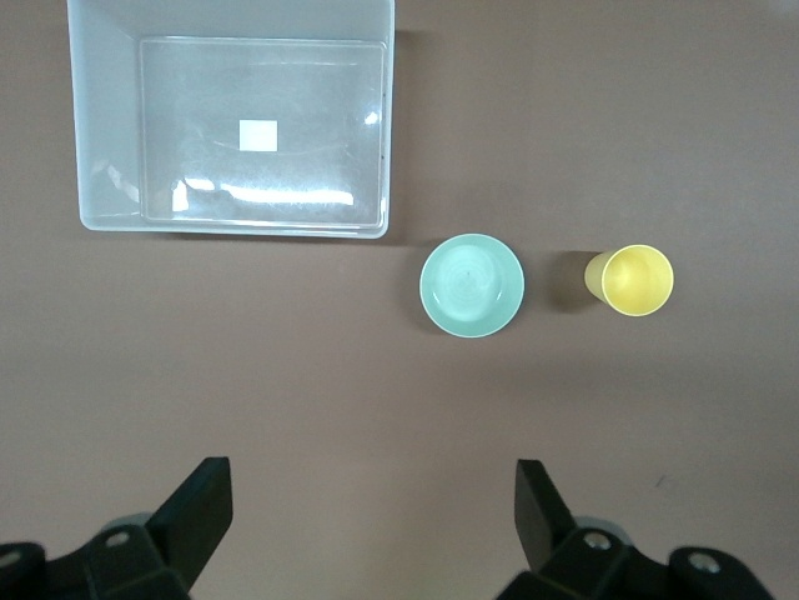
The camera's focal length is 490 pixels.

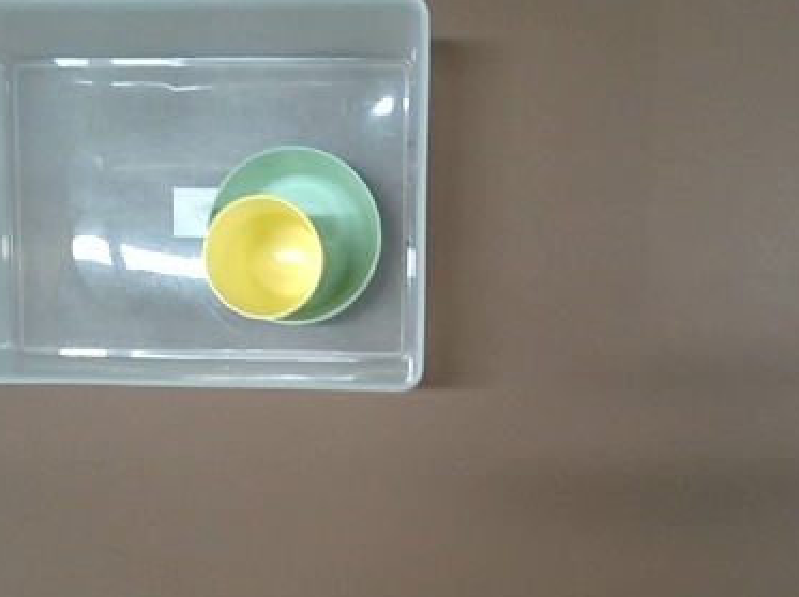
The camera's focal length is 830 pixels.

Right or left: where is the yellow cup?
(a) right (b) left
b
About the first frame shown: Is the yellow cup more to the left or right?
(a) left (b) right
b
